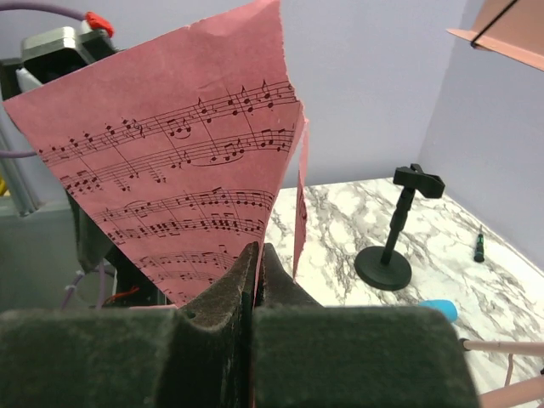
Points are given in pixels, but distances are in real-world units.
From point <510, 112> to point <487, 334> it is 48 cm.
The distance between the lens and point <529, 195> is 70 cm.
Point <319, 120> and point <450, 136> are 36 cm apart.
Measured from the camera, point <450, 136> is 89 cm away.
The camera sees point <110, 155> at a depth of 16 cm.
